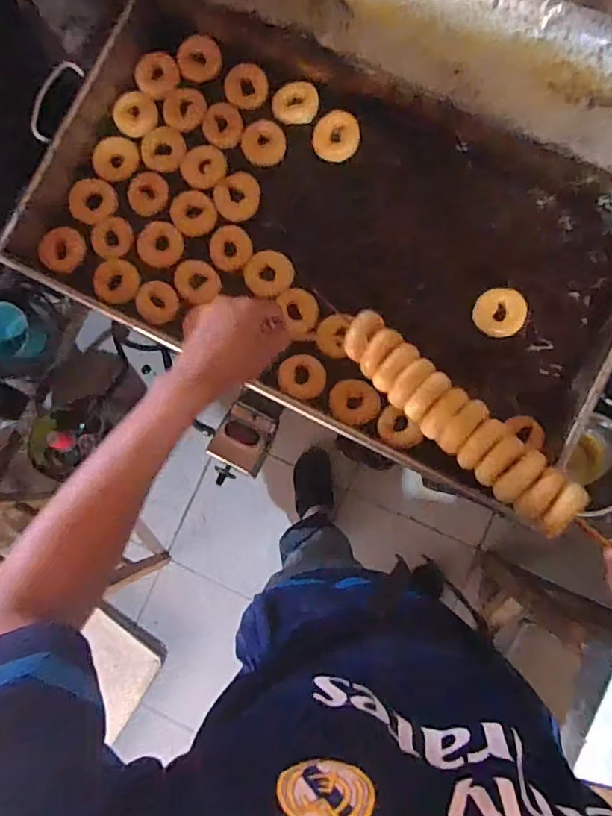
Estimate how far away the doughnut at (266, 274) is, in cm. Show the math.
Opposite edges: (243, 274), (294, 274)
Physical span ≈ 7.7 cm
Apparent span = 294 − 243 = 51 px
Focal length ≈ 540 px
Depth = focal length × physical span / apparent span = 540 × 7.7 / 51 = 81.5 cm
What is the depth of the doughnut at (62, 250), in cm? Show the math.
Opposite edges: (37, 250), (86, 250)
Physical span ≈ 7.6 cm
Apparent span = 86 − 37 = 49 px
Depth = focal length × physical span / apparent span = 540 × 7.6 / 49 = 83.8 cm
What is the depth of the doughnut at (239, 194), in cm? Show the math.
Opposite edges: (237, 172), (237, 223)
Physical span ≈ 7.9 cm
Apparent span = 223 − 172 = 51 px
Depth = focal length × physical span / apparent span = 540 × 7.9 / 51 = 83.6 cm
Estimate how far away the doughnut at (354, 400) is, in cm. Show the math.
Opposite edges: (328, 403), (381, 403)
Physical span ≈ 7.7 cm
Apparent span = 381 − 328 = 53 px
Depth = focal length × physical span / apparent span = 540 × 7.7 / 53 = 78.5 cm
